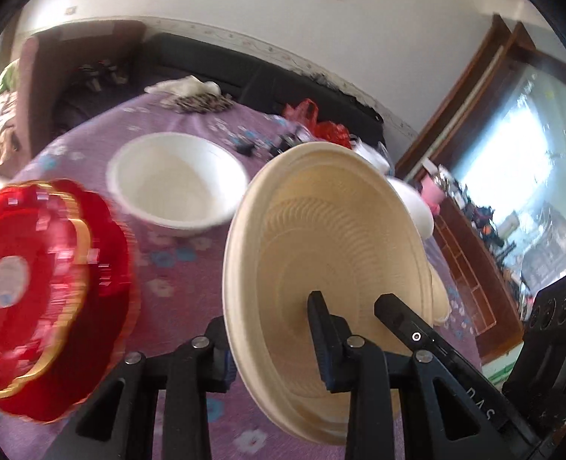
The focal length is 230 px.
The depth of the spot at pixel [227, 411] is 13.3 cm.
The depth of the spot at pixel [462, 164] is 122.2 cm.
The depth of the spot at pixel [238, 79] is 116.7 cm.
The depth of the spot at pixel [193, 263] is 21.2 cm.
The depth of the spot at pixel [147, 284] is 17.4 cm.
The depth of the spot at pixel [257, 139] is 47.3 cm.
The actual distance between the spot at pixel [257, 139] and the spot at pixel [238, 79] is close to 102.2 cm.
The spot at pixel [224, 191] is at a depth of 26.1 cm.
